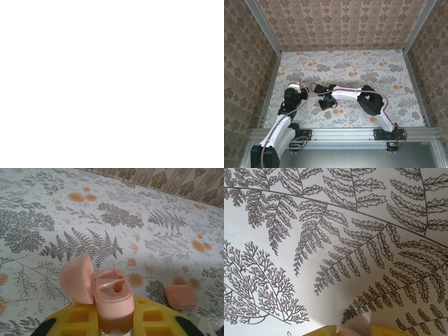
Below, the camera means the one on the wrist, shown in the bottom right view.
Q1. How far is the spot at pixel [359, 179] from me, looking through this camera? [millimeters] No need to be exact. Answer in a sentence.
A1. That's 71 mm.

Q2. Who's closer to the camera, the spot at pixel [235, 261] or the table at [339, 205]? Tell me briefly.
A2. The table at [339, 205], I think.

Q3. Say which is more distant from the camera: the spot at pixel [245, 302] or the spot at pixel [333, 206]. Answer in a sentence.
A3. It would be the spot at pixel [245, 302].

